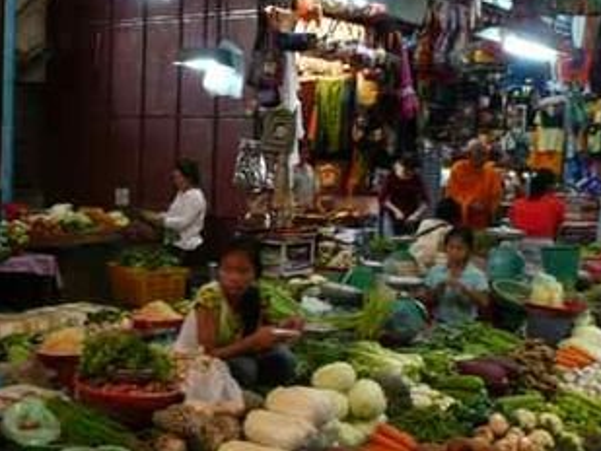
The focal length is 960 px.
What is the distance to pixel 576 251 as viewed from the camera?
780 cm

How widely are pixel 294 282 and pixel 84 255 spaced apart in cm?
359

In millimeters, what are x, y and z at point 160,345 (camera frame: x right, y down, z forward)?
(-768, 656, 5231)

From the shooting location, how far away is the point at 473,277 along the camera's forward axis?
22.7 feet

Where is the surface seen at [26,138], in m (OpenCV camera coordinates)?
(-3.99, -1.26, 13.74)

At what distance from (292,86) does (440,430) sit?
7217 mm

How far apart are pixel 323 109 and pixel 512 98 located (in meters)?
3.37

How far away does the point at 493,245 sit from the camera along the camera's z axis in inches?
326

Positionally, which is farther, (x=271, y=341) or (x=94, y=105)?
(x=94, y=105)

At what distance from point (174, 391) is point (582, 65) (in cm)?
804

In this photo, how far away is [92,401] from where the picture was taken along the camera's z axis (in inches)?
160

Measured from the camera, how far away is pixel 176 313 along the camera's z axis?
6.35 meters

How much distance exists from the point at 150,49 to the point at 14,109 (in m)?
2.22

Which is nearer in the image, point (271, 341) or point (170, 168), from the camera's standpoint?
point (271, 341)

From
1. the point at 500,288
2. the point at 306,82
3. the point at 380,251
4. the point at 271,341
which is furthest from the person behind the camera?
the point at 306,82

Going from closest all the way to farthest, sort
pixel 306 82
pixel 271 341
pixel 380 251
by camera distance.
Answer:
pixel 271 341
pixel 380 251
pixel 306 82

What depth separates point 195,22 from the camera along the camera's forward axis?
12.3 m

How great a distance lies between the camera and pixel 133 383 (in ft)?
13.7

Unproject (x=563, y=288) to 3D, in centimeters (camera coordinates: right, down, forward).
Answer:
(190, 46, 725)

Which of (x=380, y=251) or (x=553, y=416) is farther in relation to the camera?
(x=380, y=251)

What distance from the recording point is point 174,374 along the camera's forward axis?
4.35 meters

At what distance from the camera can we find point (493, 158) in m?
13.5

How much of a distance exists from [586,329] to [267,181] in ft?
17.3
